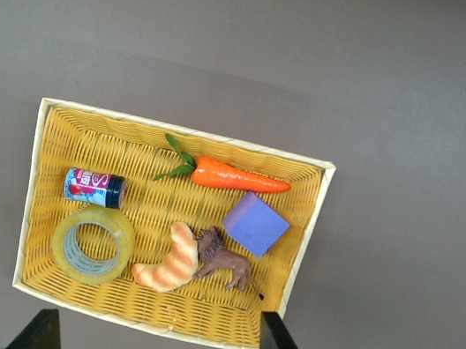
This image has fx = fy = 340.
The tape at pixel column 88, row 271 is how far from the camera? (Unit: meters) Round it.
0.50m.
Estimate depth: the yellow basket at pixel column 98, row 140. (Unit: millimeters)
503mm.
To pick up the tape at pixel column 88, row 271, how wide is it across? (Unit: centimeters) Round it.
11cm.
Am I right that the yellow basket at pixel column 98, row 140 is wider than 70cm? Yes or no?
No.
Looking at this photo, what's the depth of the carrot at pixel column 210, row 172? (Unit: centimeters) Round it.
47cm.
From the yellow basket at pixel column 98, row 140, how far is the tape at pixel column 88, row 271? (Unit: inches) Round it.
8in.
